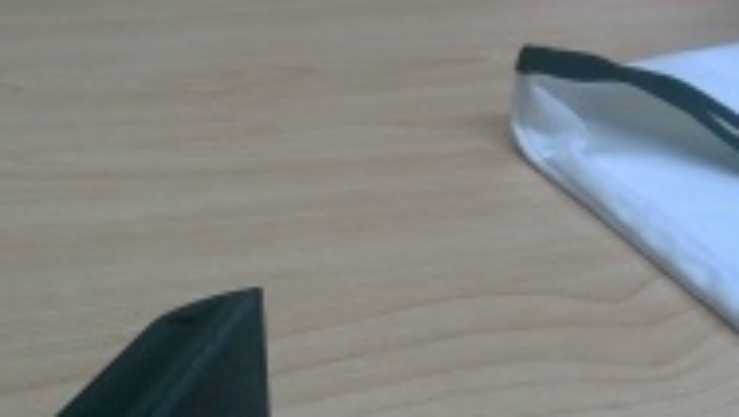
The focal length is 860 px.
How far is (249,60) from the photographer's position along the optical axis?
0.34m

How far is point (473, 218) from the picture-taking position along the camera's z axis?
0.25m

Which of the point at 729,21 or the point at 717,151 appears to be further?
the point at 729,21

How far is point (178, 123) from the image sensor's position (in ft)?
0.95

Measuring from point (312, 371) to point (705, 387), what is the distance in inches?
3.54

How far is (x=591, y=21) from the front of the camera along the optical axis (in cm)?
40.3

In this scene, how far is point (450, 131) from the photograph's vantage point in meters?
0.29

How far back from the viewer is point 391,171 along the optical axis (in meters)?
0.27

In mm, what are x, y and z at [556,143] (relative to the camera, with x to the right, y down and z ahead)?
(61, -21, 275)

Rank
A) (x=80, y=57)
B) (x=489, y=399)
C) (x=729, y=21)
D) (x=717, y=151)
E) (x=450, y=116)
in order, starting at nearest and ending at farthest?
(x=489, y=399)
(x=717, y=151)
(x=450, y=116)
(x=80, y=57)
(x=729, y=21)

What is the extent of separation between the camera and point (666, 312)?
0.691 ft

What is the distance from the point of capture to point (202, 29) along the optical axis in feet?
1.19

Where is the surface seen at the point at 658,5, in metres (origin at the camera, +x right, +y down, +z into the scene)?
(0.148, -0.104, 0.430)

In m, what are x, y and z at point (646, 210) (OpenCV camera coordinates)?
(0.082, 0.000, 0.244)

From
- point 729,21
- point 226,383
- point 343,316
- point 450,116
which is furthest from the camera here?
point 729,21

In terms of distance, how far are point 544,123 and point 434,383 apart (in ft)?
0.40

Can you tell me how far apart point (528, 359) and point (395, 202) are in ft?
0.24

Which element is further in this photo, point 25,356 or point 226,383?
point 25,356

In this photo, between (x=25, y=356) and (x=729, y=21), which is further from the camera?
(x=729, y=21)

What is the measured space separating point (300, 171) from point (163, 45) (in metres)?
0.11

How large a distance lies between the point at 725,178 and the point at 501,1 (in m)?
0.18

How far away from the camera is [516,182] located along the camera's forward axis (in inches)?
10.46
